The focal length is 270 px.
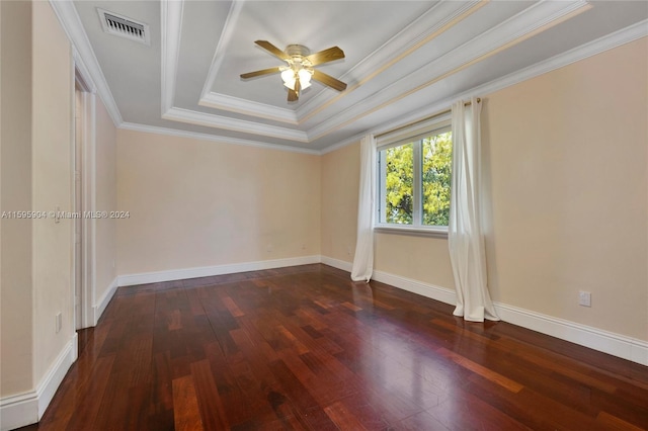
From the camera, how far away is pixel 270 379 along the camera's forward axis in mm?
1813

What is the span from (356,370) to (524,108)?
9.44 ft

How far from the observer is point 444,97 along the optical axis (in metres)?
3.20

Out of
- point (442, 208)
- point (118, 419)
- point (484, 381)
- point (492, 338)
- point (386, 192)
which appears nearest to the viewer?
point (118, 419)

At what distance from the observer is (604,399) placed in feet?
5.30

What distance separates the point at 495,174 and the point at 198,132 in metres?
4.40

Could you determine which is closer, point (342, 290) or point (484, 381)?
point (484, 381)

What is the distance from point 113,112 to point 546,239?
5.26m

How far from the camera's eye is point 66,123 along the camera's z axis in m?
1.96

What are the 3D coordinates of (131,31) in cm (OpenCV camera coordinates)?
(-158, -150, 218)

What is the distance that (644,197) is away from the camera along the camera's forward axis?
1990mm

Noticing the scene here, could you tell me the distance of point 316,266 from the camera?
5.48 m

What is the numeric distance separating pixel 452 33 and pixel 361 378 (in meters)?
2.81

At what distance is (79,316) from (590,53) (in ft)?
16.9

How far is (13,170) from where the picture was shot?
1.42m

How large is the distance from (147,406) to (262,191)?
4016 millimetres

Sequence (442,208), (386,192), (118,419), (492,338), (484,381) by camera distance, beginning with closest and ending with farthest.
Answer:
(118,419) < (484,381) < (492,338) < (442,208) < (386,192)

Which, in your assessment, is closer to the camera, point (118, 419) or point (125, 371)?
point (118, 419)

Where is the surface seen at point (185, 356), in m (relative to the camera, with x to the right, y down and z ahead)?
(-1.10, 1.13, 2.12)

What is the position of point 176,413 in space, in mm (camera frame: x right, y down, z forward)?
(-836, 1123, 1510)

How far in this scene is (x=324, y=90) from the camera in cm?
354

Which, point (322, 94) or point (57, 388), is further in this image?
point (322, 94)

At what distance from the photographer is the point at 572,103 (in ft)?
7.64
